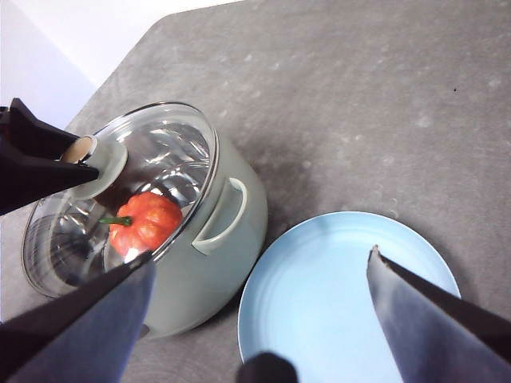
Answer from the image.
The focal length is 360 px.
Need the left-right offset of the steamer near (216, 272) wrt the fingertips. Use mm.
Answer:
Left: 42 mm
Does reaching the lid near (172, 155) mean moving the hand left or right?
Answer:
Left
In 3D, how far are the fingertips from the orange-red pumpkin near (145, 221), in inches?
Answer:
10.7 in
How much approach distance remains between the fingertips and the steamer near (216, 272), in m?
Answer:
0.174 m
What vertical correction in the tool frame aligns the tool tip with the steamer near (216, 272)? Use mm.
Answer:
Down: 123 mm
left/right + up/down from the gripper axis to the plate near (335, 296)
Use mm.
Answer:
Right: 73 mm; down: 152 mm
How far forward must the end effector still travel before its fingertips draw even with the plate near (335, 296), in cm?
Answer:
17.6 cm
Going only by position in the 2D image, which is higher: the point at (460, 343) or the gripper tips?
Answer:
The gripper tips
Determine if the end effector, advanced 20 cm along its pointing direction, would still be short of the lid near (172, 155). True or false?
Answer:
True
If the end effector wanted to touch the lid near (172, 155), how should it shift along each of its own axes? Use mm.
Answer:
Left: 113 mm; down: 52 mm; forward: 326 mm
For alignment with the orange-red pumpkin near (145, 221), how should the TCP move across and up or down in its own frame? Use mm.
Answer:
Left: 120 mm; down: 94 mm
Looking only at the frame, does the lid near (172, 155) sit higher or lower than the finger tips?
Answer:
Higher
